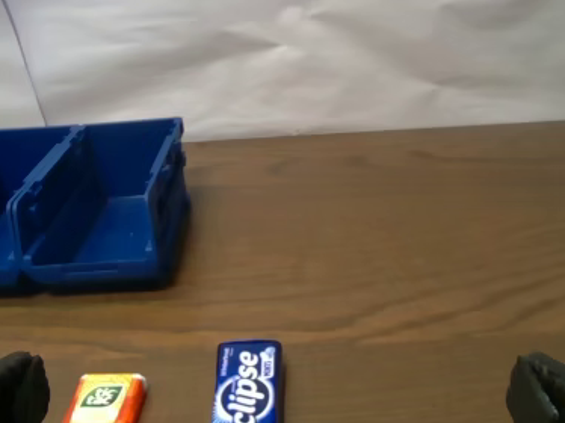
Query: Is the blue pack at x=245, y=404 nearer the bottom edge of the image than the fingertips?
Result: Yes.
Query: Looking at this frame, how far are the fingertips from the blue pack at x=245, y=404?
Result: The blue pack at x=245, y=404 lies roughly 18.2 centimeters from the fingertips.
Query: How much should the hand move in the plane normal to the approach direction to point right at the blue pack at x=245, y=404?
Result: Aligning the claw with the blue pack at x=245, y=404 in the tool frame takes 2.3 centimeters to the left and 14.6 centimeters down.
